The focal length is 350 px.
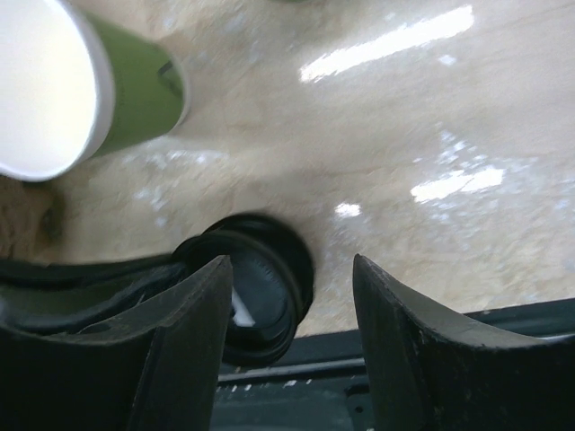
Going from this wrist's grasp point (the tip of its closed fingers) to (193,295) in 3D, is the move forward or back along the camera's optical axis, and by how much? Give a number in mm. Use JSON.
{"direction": "back", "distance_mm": 52}

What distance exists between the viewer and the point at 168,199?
0.28 meters

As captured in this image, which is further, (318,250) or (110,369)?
(318,250)

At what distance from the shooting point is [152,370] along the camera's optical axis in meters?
0.07

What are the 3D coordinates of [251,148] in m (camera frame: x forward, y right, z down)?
(0.256, -0.032, -0.052)

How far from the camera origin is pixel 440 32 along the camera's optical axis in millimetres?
209

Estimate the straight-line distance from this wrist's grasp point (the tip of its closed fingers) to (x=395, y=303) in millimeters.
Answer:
65

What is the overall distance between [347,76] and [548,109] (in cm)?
12.2

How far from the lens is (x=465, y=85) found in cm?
21.4

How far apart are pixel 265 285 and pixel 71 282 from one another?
0.338 feet

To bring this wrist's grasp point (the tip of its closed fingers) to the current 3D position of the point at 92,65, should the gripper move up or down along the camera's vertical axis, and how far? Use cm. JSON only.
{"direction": "up", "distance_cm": 8.4}

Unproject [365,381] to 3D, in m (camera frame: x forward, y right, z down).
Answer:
(0.290, 0.058, 0.132)

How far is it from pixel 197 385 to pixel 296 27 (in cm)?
21.5

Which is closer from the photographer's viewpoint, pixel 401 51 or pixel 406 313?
pixel 406 313

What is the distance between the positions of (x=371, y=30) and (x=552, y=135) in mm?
127

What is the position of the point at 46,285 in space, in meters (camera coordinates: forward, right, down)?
(0.156, -0.111, 0.029)

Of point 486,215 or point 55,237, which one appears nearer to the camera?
point 486,215

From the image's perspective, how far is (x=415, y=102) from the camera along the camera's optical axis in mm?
224

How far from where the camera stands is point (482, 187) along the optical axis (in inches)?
9.05

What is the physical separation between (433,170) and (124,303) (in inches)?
7.96

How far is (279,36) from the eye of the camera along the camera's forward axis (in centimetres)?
22.9

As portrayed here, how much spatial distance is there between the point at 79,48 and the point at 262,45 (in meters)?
0.12

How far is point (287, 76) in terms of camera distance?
23.6cm

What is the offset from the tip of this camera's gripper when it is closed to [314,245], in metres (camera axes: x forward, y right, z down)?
(0.118, 0.017, 0.001)

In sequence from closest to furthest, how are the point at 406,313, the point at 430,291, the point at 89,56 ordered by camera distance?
the point at 406,313 → the point at 89,56 → the point at 430,291

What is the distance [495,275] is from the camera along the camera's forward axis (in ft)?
0.80

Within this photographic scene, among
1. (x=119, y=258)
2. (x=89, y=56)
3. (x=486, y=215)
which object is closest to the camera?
(x=89, y=56)
